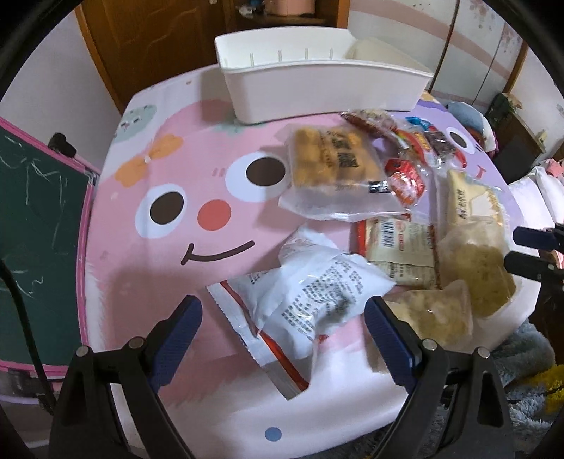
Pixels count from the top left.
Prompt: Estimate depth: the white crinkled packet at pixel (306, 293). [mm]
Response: 121

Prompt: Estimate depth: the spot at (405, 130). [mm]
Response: 211

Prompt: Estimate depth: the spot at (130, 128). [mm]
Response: 279

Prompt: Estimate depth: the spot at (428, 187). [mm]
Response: 208

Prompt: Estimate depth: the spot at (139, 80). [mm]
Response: 897

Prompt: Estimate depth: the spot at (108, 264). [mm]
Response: 181

